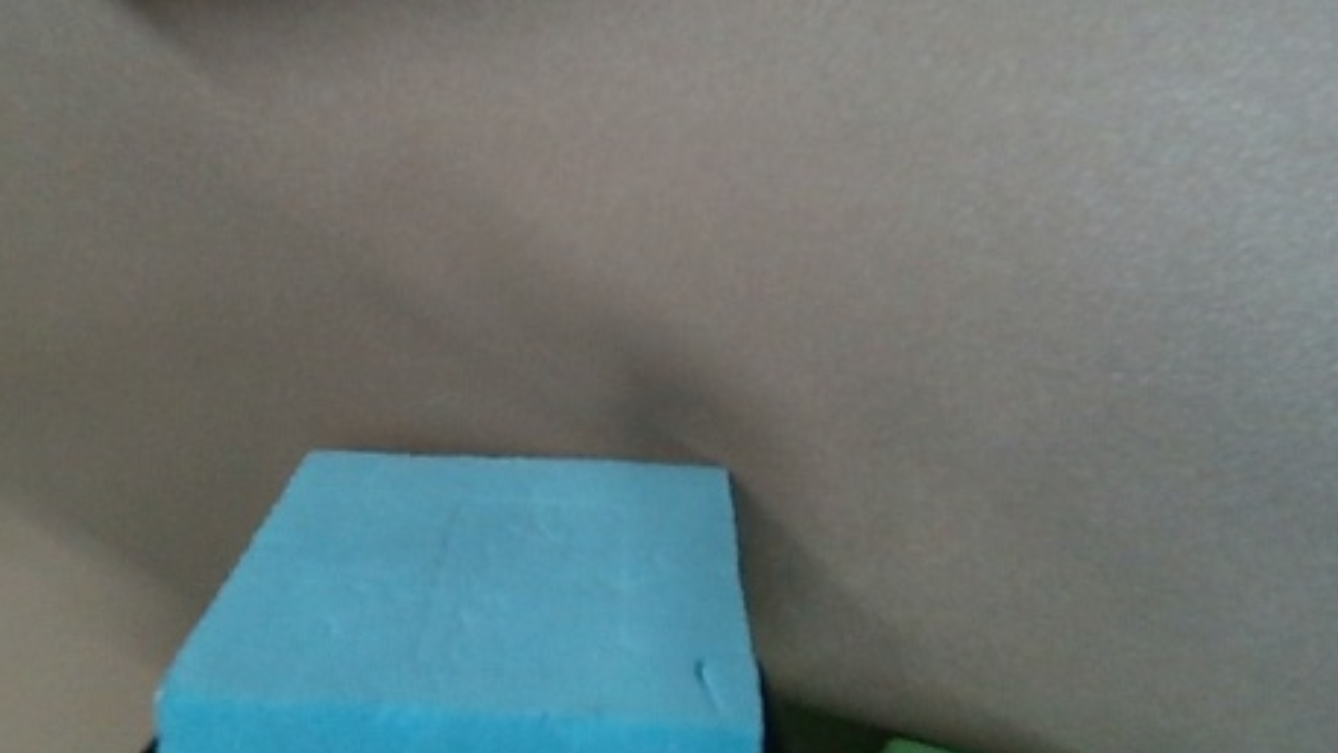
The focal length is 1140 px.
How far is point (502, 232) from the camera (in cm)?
15.8
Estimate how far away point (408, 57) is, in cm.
15.3
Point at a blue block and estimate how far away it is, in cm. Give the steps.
Location: (464, 698)
Endpoints: (159, 731), (759, 731)
Size in the image = 759 - 159 = 600 px
Physical size ≈ 6.1 cm
Depth = focal length × physical size / size in the image = 1140 × 6.1 / 600 = 11.6 cm
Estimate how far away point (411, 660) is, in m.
0.121
